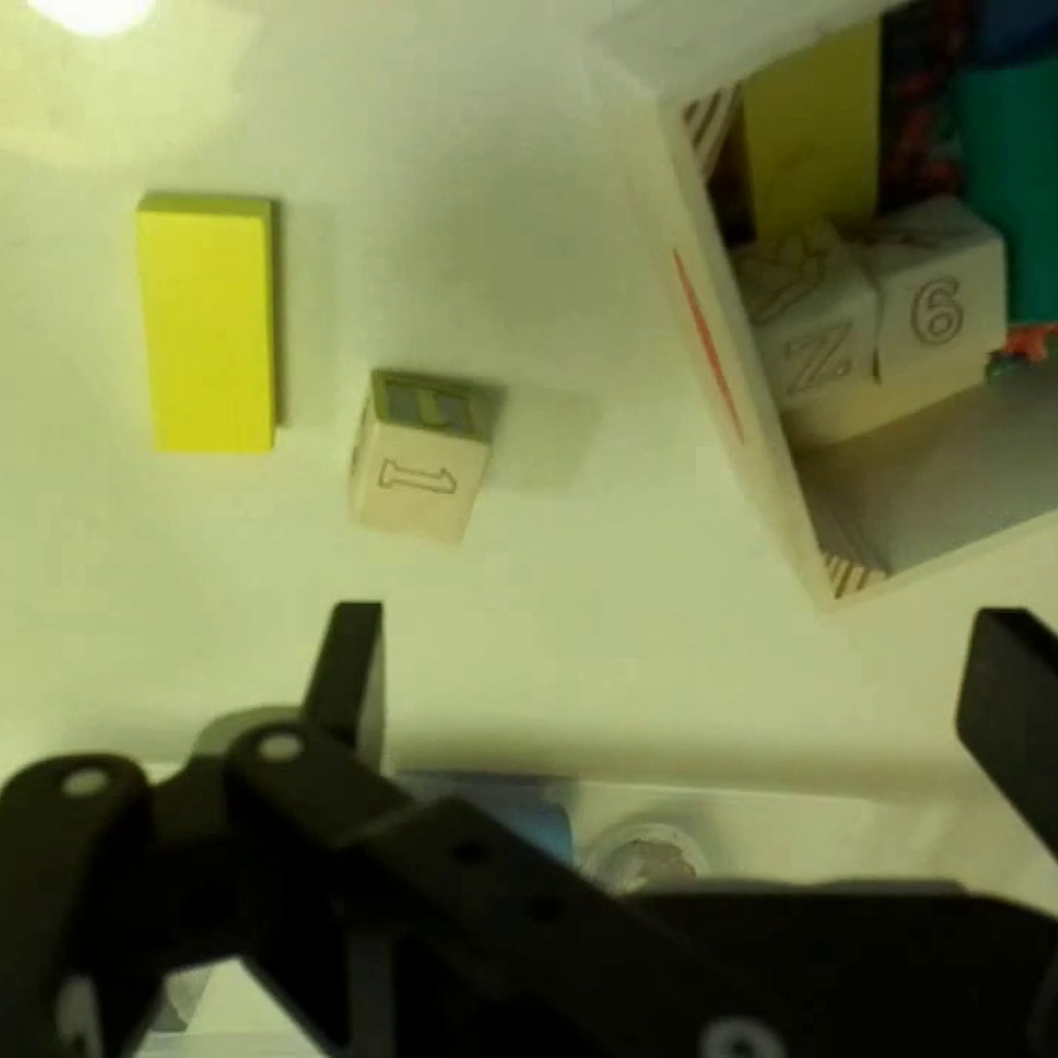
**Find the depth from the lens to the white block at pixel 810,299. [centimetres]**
Somewhere near 23.5 cm.

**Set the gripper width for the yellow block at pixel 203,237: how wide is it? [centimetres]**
I'd put it at 2.9 cm.

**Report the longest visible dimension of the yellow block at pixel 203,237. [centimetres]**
Around 6.1 cm long.

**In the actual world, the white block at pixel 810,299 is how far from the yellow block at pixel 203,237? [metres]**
0.135 m

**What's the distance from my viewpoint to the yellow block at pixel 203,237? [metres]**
The camera is 0.241 m from the yellow block at pixel 203,237.

